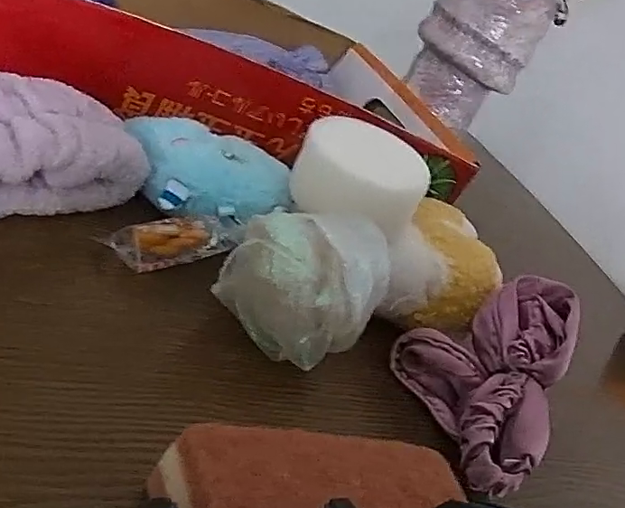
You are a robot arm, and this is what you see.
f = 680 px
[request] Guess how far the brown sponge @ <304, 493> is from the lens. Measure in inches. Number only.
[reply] 6.8
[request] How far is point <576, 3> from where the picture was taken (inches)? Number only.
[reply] 36.4
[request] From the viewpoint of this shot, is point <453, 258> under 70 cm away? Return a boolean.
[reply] True
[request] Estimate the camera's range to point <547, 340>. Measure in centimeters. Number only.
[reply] 30.3
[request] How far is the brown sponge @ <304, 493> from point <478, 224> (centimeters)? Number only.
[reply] 48.3
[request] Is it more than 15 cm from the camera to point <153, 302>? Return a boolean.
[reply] True
